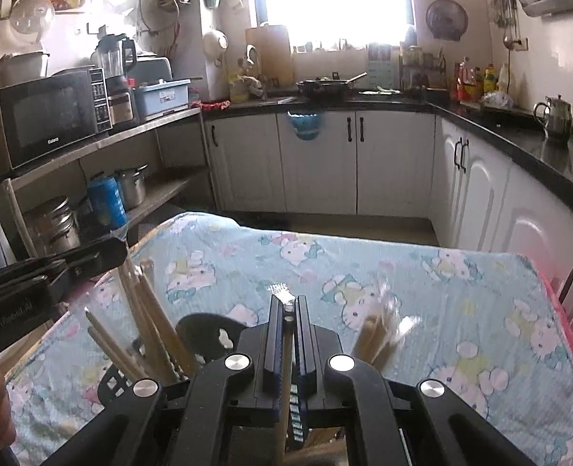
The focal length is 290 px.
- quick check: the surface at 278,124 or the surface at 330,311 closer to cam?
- the surface at 330,311
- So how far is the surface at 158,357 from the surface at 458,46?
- 2.12 metres
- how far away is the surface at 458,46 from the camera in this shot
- 1.36 metres
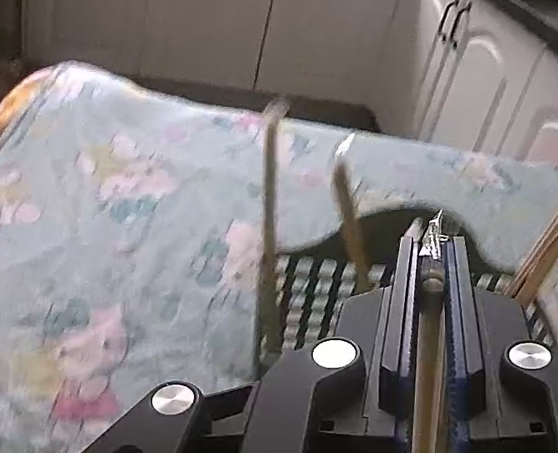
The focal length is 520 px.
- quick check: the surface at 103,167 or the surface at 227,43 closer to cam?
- the surface at 103,167
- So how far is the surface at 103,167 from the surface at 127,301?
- 0.17 metres
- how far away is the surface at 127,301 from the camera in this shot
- 0.40 metres
